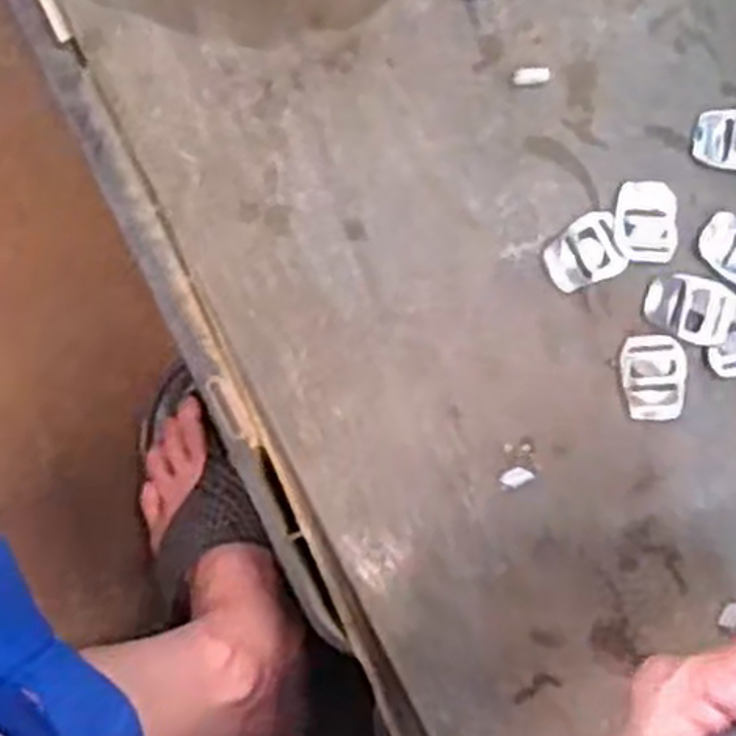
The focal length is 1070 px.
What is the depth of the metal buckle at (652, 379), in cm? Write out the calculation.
Endpoints: (652, 334), (652, 423)
Actual span ~ 4.1 cm
Apparent span = 423 - 334 = 89 px
Depth = focal length * actual span / apparent span = 1070 * 4.1 / 89 = 49.3 cm
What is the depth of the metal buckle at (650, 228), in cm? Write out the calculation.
Endpoints: (647, 180), (647, 265)
Actual span ~ 3.9 cm
Apparent span = 265 - 180 = 85 px
Depth = focal length * actual span / apparent span = 1070 * 3.9 / 85 = 49.1 cm
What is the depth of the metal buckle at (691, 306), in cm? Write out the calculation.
Endpoints: (645, 293), (732, 323)
Actual span ~ 4.2 cm
Apparent span = sqrt((732 - 645)**2 + (323 - 293)**2) = 92 px
Depth = focal length * actual span / apparent span = 1070 * 4.2 / 92 = 48.8 cm
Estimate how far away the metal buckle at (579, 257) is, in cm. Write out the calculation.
Endpoints: (543, 268), (616, 240)
Actual span ~ 3.7 cm
Apparent span = sqrt((616 - 543)**2 + (268 - 240)**2) = 78 px
Depth = focal length * actual span / apparent span = 1070 * 3.7 / 78 = 50.8 cm
